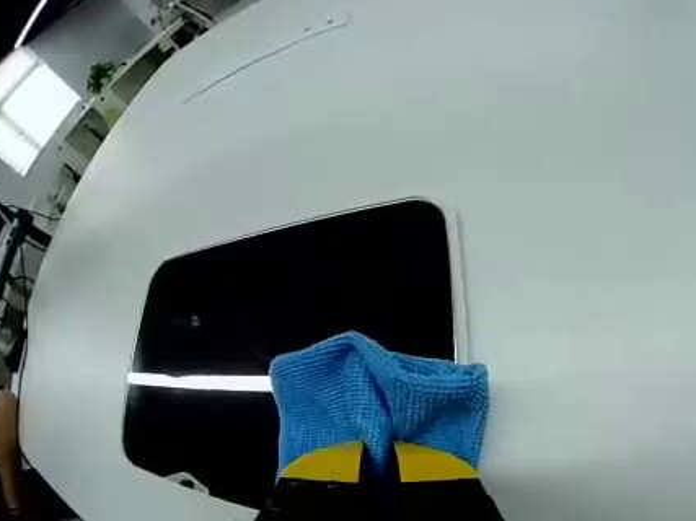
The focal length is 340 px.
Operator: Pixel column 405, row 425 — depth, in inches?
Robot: Approximately 3.9 inches
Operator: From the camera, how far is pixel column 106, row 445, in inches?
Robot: Approximately 7.7 inches
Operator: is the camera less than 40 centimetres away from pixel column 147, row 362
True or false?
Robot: True
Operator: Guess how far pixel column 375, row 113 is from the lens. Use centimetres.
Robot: Approximately 23.6 centimetres
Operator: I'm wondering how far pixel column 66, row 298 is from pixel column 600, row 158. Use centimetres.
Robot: Approximately 57.4 centimetres
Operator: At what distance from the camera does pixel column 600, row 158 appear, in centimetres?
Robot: Approximately 14.8 centimetres
